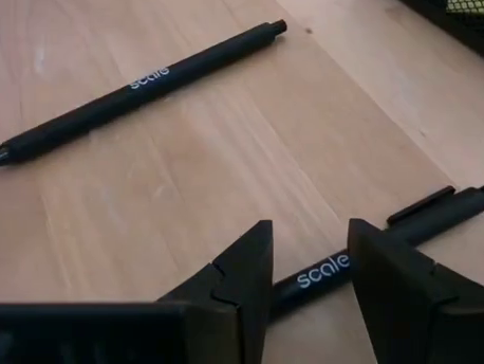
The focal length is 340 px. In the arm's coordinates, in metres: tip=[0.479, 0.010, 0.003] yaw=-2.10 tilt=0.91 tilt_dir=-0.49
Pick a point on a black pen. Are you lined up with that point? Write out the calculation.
Black pen: at (57, 131)
Spot straight below the gripper: (307, 247)
Error right in the image ≈ -0.101 m
Error up in the image ≈ 0.046 m
Image right, in the arm's axes = (cos(yaw), sin(yaw)) = (cos(-2.10), sin(-2.10)) = (-0.505, -0.863)
Image up, in the arm's axes = (-sin(yaw), cos(yaw)) = (0.863, -0.505)
Move = error right * image right + error up * image up = -0.101 * (-0.505, -0.863) + 0.046 * (0.863, -0.505) = (0.091, 0.064) m
New position = tip + move = (0.479, 0.010) + (0.091, 0.064) = (0.570, 0.074) m
Distance to move = sqrt(0.091^2 + 0.064^2) = 0.111 m
Lined up (within 0.02 m)? 0.111 >= 0.02, so no
